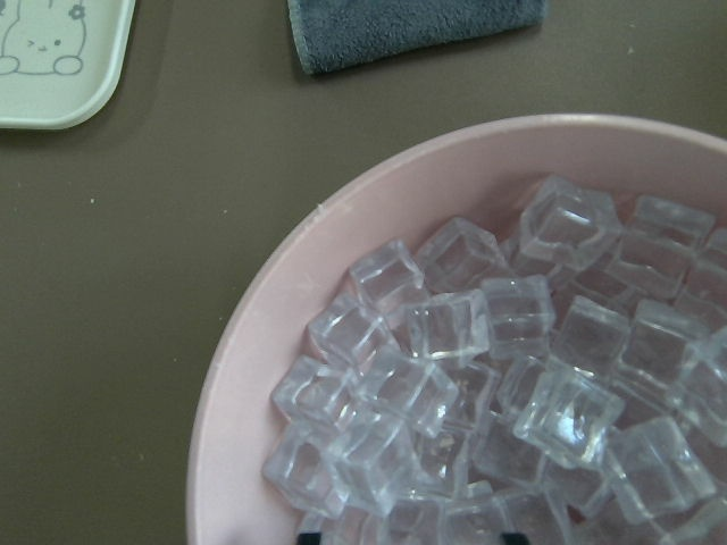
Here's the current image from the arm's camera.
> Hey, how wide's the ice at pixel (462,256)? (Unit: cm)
2.7 centimetres
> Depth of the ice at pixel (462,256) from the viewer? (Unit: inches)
7.2 inches
